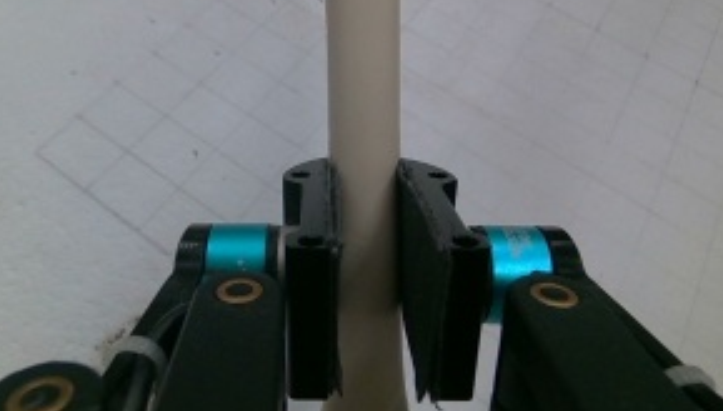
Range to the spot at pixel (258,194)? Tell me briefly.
Close to 184 millimeters.
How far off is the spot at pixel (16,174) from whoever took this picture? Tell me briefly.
About 170 millimeters from the camera.
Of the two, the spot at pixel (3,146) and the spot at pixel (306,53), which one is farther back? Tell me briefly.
The farther one is the spot at pixel (306,53).
